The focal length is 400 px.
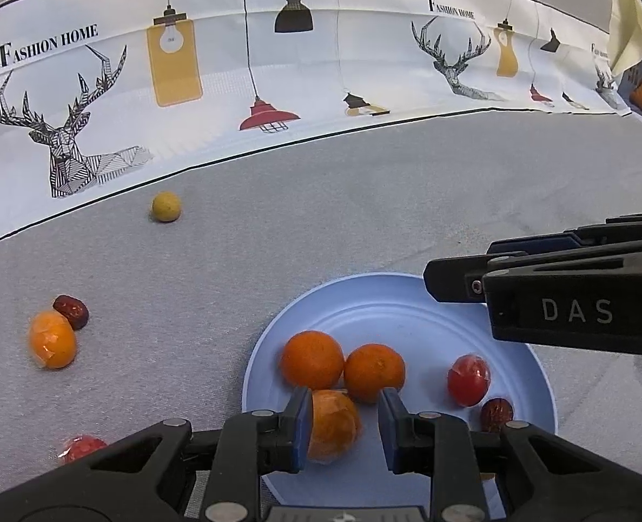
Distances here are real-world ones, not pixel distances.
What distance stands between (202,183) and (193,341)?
184 mm

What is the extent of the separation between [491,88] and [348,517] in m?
0.788

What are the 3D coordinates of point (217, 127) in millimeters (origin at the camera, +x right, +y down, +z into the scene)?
(-127, -164, 462)

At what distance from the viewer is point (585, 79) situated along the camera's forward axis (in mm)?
804

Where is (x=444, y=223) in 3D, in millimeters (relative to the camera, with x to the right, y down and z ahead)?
(119, -37, 375)

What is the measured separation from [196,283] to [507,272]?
0.246 meters

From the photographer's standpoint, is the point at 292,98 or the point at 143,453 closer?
the point at 143,453

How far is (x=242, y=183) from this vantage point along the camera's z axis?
392 mm

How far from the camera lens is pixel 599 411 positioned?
0.781 ft

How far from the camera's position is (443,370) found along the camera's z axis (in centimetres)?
25.8

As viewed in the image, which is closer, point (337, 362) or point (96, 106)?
point (337, 362)

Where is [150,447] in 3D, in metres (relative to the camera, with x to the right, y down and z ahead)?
(-0.041, 0.043, 0.081)

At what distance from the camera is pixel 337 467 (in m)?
0.208

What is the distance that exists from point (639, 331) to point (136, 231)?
0.358 m

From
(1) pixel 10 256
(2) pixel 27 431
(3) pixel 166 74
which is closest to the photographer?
(2) pixel 27 431

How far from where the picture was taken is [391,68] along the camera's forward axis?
0.583 m

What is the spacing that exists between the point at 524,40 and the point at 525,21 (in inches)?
1.66

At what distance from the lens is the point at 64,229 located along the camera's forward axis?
329 mm

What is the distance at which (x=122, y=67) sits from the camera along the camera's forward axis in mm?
406

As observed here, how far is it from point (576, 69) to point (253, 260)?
95.5cm

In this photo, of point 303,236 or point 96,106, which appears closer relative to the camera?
point 303,236

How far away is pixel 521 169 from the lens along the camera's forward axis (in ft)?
1.551

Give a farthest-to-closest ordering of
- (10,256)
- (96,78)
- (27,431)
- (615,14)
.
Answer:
(615,14), (96,78), (10,256), (27,431)
